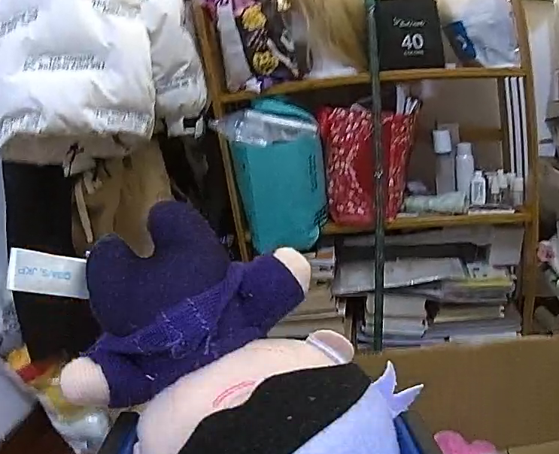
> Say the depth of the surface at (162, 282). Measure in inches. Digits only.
4.5
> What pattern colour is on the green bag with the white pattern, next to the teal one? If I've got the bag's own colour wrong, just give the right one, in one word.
Red
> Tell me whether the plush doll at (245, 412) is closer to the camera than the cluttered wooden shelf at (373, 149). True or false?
true
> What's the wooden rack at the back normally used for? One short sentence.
It's used for storing things on its shelves.
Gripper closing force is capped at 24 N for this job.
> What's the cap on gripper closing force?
24 N
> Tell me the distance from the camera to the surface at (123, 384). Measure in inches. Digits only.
4.1
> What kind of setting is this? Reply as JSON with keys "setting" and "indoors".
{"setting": "cluttered storage area with shelves", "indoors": true}
